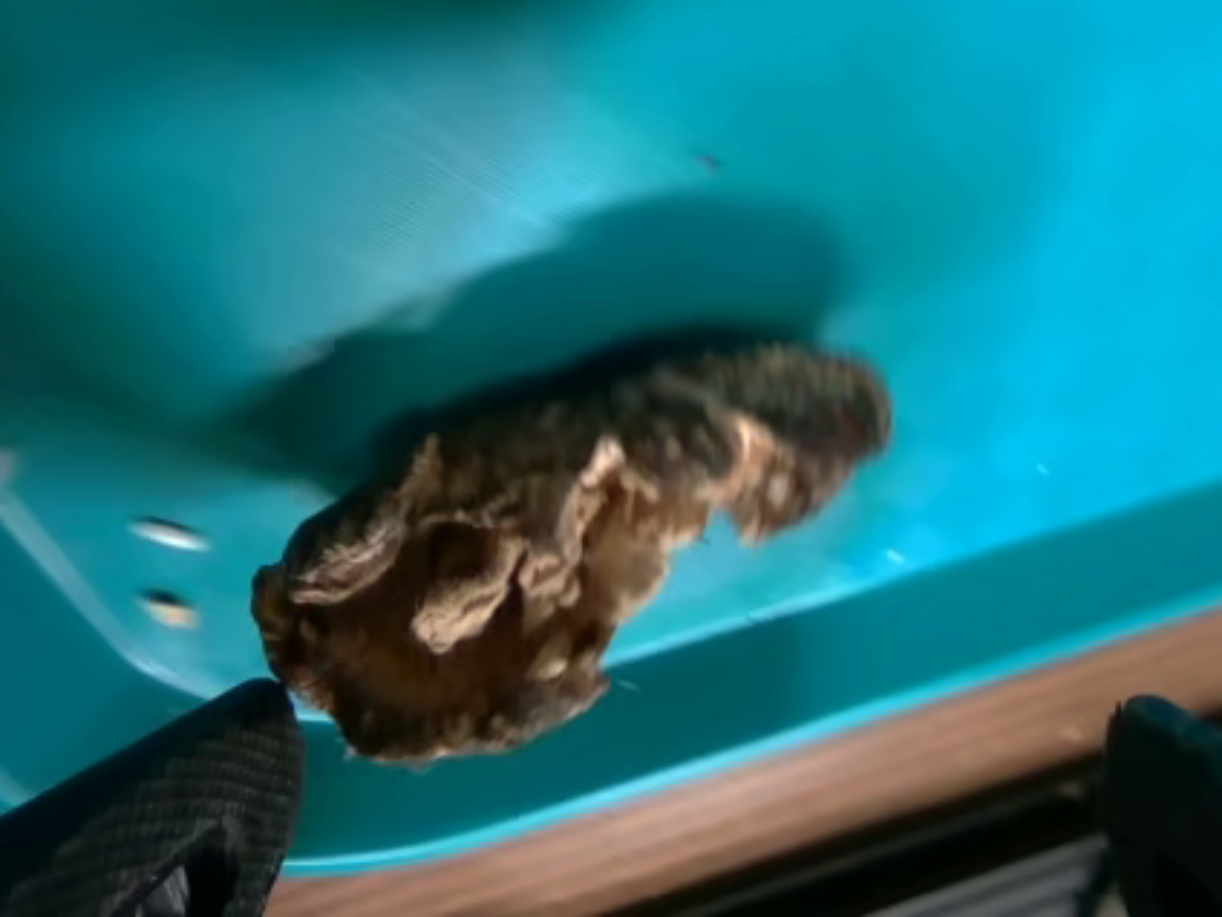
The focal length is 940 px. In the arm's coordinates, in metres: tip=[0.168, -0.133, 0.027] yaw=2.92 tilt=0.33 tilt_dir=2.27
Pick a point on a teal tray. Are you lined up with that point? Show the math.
Teal tray: at (257, 157)
Where the gripper would land: (629, 497)
Offset right in the picture: about -0.031 m
Offset up in the picture: about 0.051 m
Picture right, in the arm's axes = (cos(yaw), sin(yaw)) = (cos(2.92), sin(2.92)) = (-0.976, 0.220)
Picture up, in the arm's axes = (-sin(yaw), cos(yaw)) = (-0.220, -0.976)
Move = offset right * picture right + offset up * picture up = -0.031 * (-0.976, 0.220) + 0.051 * (-0.220, -0.976) = (0.019, -0.057) m
Target = tip + move = (0.168, -0.133) + (0.019, -0.057) = (0.187, -0.190) m
Distance to move = sqrt(0.019^2 + (-0.057)^2) = 0.060 m
Lined up (within 0.02 m)? 0.060 >= 0.02, so no
